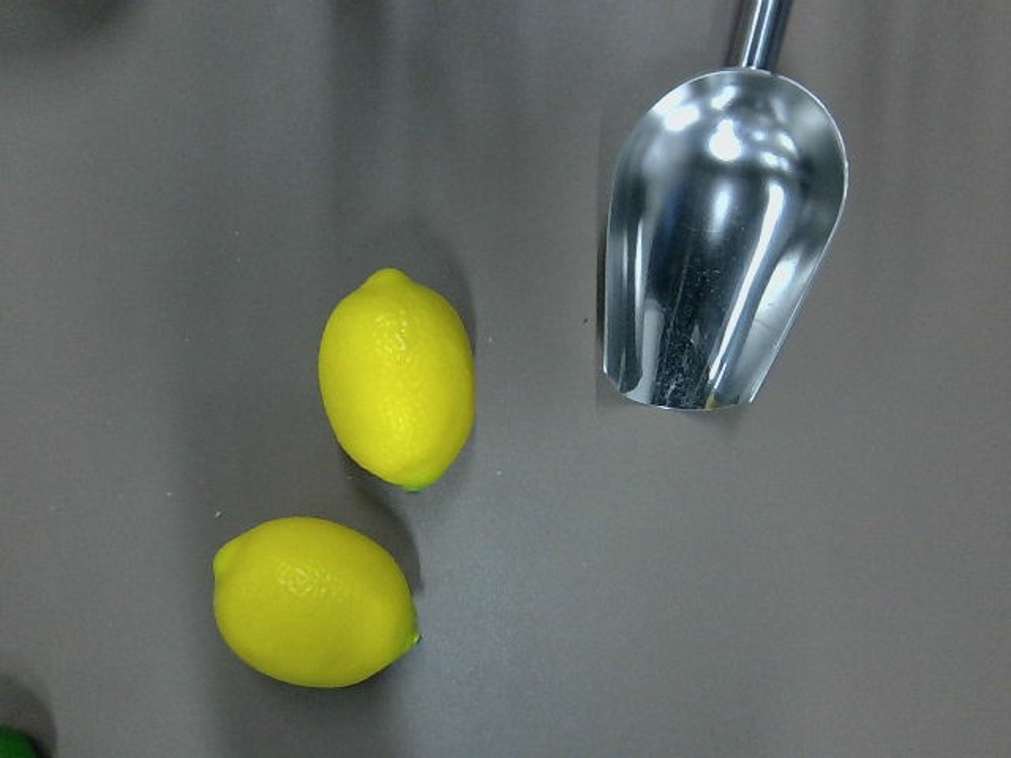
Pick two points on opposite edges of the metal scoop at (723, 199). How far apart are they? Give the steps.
Real size ≈ 14.8 cm
Endpoints: (638, 400), (777, 76)
Apparent size = √((777 − 638)² + (400 − 76)²) = 353 px
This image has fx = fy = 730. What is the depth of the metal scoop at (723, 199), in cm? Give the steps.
Depth = focal length × real size ÷ apparent size = 730 × 14.8 ÷ 353 = 30.6 cm
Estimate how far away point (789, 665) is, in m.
0.367
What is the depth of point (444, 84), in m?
0.335
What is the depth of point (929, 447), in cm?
35.8
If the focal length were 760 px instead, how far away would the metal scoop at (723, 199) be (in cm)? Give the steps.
Depth = focal length × real size ÷ apparent size = 760 × 14.8 ÷ 353 = 31.9 cm
